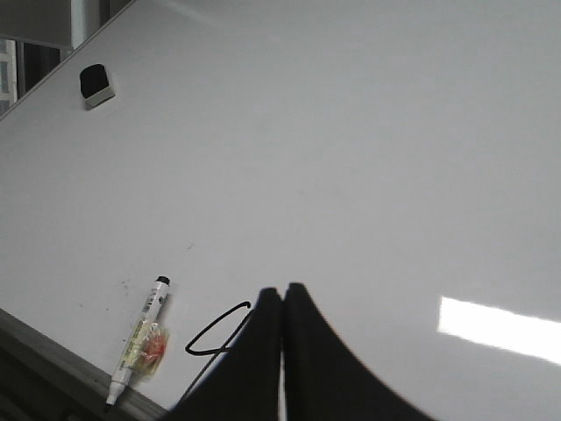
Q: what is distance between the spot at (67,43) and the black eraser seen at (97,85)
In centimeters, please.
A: About 37.3 cm
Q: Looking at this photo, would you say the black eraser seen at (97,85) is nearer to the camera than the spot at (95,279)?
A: No
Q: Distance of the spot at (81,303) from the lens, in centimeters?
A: About 49.2 cm
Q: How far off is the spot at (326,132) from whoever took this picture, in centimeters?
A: About 54.6 cm
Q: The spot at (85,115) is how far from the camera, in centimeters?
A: About 78.4 cm
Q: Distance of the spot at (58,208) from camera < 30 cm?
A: No
